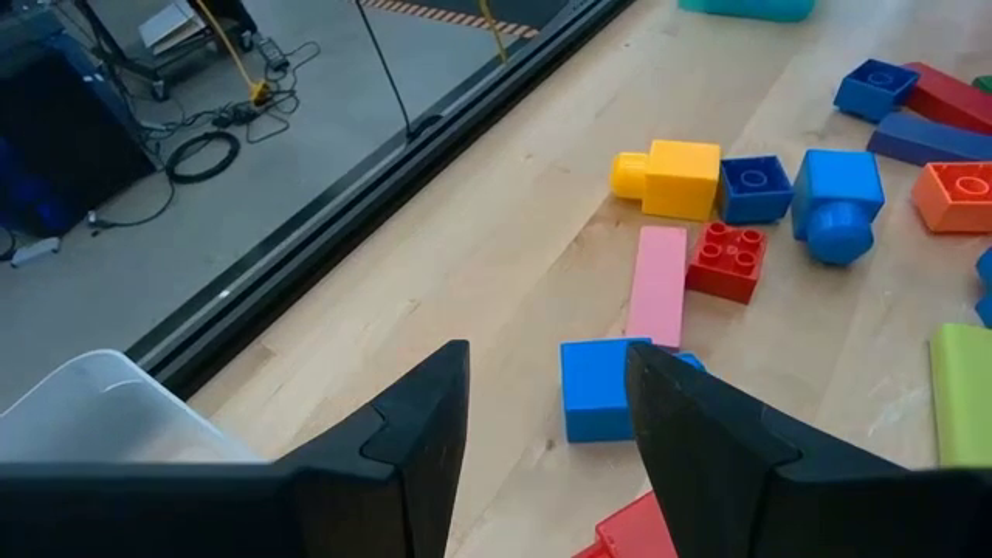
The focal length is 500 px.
In an unmirrored copy of the camera image, which side of the blue brick seen at column 594, row 358 would the blue block seen at column 755, row 186 appear on: right or left? -> right
To push the blue block seen at column 755, row 186 out of the shot without it ever being centred, should the camera turn left or right? -> left
After turning this image 90 degrees to the right, is the small red block seen at column 729, row 254 in the top or bottom half? -> bottom
Rotating the picture 90 degrees counterclockwise, which would sit farther left, the pink bar or the blue block seen at column 755, row 186? -> the blue block
To pass between the blue cube seen at column 876, row 86 and the pink bar without going around either, which side of the blue cube seen at column 876, row 86 should the fingers skim past, left or right? -> left
If this photo were turned upside down, which would then appear higher in it: the pink bar or the blue block seen at column 755, row 186? -> the pink bar
